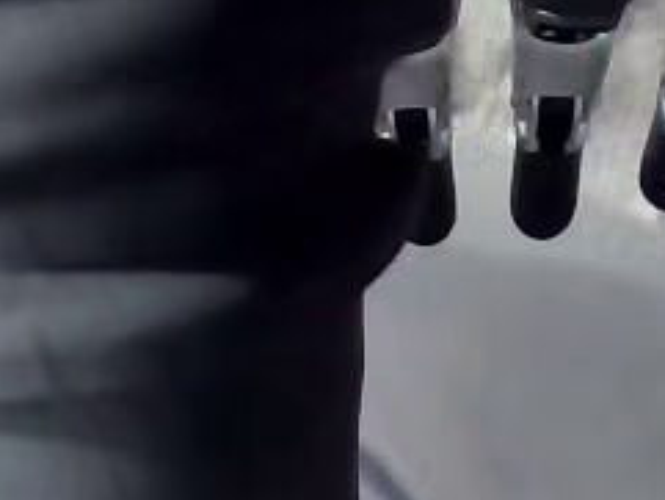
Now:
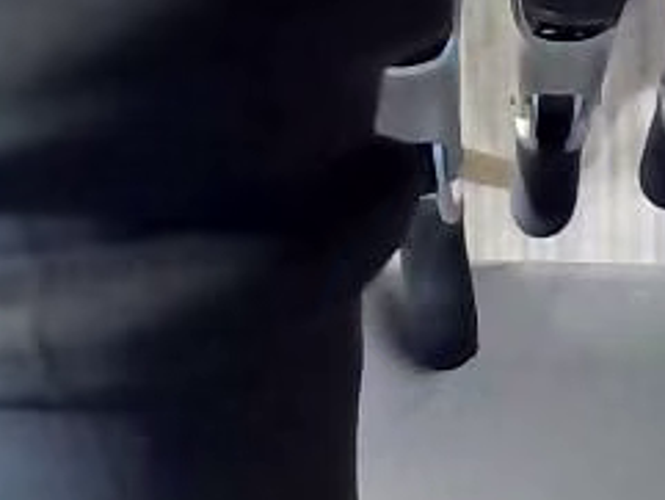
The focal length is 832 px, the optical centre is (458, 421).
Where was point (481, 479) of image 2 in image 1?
hidden
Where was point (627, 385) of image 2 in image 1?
hidden
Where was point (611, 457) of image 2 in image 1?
hidden
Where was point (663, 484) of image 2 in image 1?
hidden
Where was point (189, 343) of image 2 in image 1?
on the gripper
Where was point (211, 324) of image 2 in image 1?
on the gripper
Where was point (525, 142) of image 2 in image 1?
on the gripper
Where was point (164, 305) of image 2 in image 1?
on the gripper
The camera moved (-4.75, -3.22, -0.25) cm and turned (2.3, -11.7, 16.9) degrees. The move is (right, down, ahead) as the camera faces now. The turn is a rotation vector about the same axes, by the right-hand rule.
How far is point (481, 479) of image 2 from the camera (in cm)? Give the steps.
Match in image 1: hidden, so can't triangulate
Depth by eye ≈ 16.9 cm
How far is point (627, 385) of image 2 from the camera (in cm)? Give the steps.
Match in image 1: hidden, so can't triangulate
Depth by eye ≈ 19.1 cm
